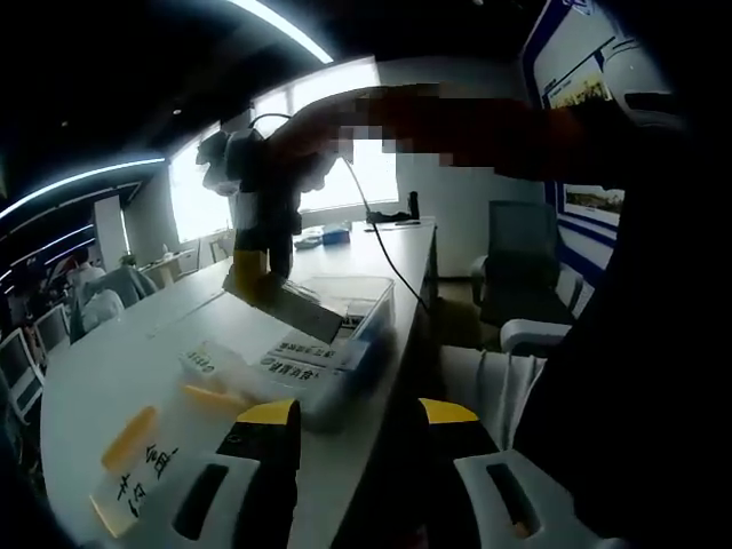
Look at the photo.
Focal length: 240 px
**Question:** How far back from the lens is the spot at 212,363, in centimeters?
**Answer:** 27.2 centimetres.

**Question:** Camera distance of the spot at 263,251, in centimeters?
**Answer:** 20.8 centimetres.

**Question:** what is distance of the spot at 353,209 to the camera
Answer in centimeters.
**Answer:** 242.0 centimetres.

